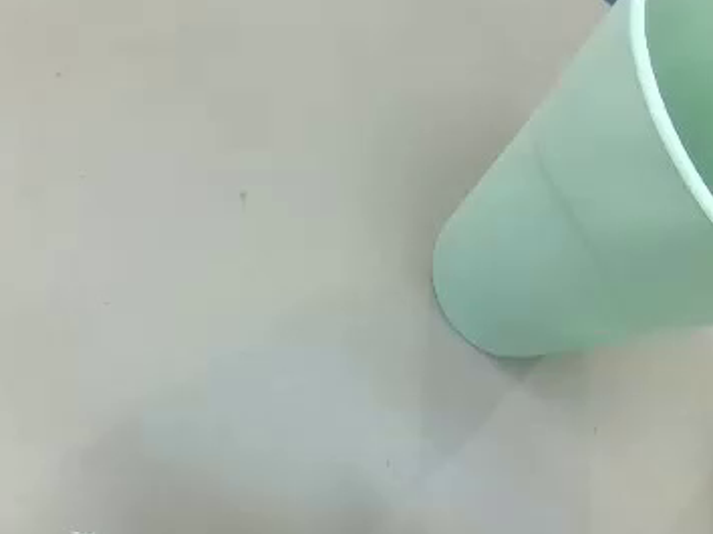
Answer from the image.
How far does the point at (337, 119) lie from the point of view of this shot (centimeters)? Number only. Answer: 28.9
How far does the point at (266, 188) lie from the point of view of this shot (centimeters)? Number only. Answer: 27.4
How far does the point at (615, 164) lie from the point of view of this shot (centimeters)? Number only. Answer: 14.1
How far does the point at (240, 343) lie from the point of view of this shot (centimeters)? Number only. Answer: 25.8
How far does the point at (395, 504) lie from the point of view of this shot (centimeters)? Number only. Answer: 25.6
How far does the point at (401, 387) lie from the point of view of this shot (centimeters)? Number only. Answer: 26.7
